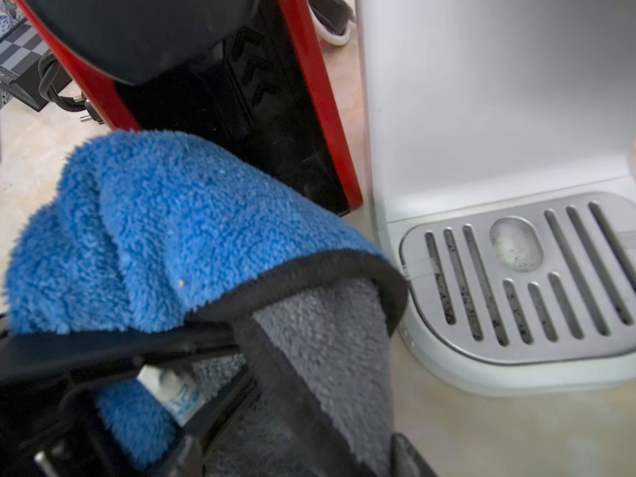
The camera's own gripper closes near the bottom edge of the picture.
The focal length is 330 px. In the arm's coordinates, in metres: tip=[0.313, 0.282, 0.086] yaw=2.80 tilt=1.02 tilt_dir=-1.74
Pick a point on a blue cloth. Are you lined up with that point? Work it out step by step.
Blue cloth: at (166, 222)
Where the gripper would land if it went straight down: (336, 466)
Offset right in the picture ≈ -0.023 m
Offset up in the picture ≈ 0.050 m
Picture right, in the arm's axes = (cos(yaw), sin(yaw)) = (cos(2.80), sin(2.80)) = (-0.942, 0.335)
Picture up, in the arm's axes = (-sin(yaw), cos(yaw)) = (-0.335, -0.942)
Move = offset right * picture right + offset up * picture up = -0.023 * (-0.942, 0.335) + 0.050 * (-0.335, -0.942) = (0.005, -0.055) m
New position = tip + move = (0.313, 0.282) + (0.005, -0.055) = (0.318, 0.227) m
Length of the move = sqrt(0.005^2 + (-0.055)^2) = 0.055 m
Lined up (within 0.02 m)? 0.055 >= 0.02, so no
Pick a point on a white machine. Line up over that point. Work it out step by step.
White machine: at (515, 86)
Where the gripper would land if it went straight down: (336, 466)
Offset right in the picture ≈ 0.093 m
Offset up in the picture ≈ 0.122 m
Picture right, in the arm's axes = (cos(yaw), sin(yaw)) = (cos(2.80), sin(2.80)) = (-0.942, 0.335)
Picture up, in the arm's axes = (-sin(yaw), cos(yaw)) = (-0.335, -0.942)
Move = offset right * picture right + offset up * picture up = 0.093 * (-0.942, 0.335) + 0.122 * (-0.335, -0.942) = (-0.128, -0.084) m
New position = tip + move = (0.313, 0.282) + (-0.128, -0.084) = (0.185, 0.198) m
Length of the move = sqrt((-0.128)^2 + (-0.084)^2) = 0.153 m
Already lined up (within 0.02 m)? 0.153 >= 0.02, so no
